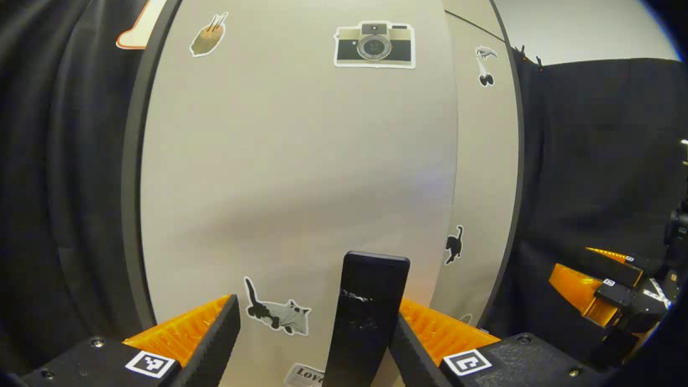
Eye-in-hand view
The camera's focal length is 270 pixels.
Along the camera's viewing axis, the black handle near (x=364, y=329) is 124mm out.
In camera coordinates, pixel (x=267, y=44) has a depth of 135mm.
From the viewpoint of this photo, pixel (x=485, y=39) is 317mm away.
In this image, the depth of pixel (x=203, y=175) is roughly 147mm.
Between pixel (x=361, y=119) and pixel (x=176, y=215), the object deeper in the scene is pixel (x=176, y=215).
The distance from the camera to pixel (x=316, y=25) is 129mm.
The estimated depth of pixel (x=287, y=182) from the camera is 138mm.
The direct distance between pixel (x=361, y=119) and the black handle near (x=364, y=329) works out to 123mm.
